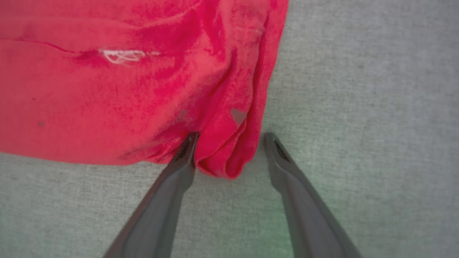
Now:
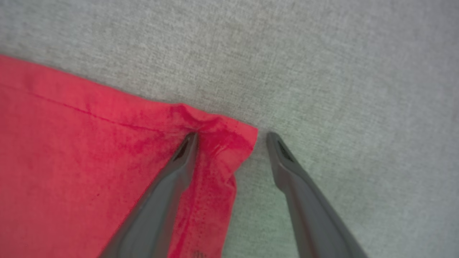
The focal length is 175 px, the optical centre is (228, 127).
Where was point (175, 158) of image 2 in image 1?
on the gripper
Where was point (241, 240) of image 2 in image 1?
[348, 39]
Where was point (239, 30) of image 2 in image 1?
out of view
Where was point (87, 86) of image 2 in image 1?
out of view
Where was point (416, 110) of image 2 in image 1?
out of view
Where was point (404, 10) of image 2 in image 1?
out of view
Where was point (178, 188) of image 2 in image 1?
on the gripper
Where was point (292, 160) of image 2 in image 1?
on the gripper
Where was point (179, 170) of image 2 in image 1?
on the gripper
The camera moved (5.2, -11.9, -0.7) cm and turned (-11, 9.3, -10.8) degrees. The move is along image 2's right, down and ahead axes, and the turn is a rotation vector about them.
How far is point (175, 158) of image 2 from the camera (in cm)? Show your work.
Same point in image 1: it moves with the camera, so can't triangulate
Depth: about 8.0 cm
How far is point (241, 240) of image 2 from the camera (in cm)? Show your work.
Same point in image 1: (348, 39)
Lens distortion: small
Without the rotation = (348, 39) rotated by (11, -9.3, 10.8) degrees = (337, 27)
Shift in y = 27 - 240 = -213 px
Pixels from centre = 27 - 127 = -100 px
Depth = (focal length * move down - pixels from centre * move ahead) / shift = (175 * (-11.9) - (-100) * (-0.7)) / (-213) = (-2082.5 - 70) / (-213) = -2152.5 / (-213) = 10.1 cm
